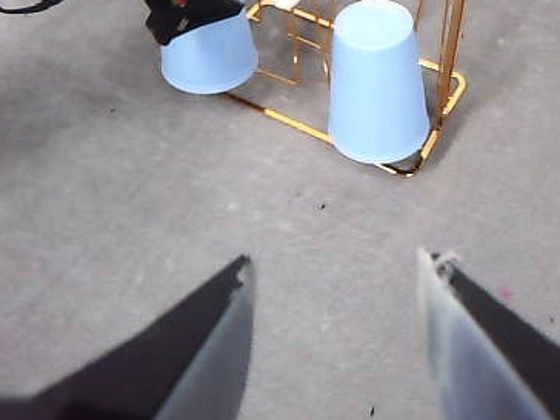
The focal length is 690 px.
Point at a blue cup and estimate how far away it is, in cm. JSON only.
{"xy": [379, 117], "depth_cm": 50.8}
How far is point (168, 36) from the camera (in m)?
0.508
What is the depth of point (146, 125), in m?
0.609
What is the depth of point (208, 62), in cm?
55.0
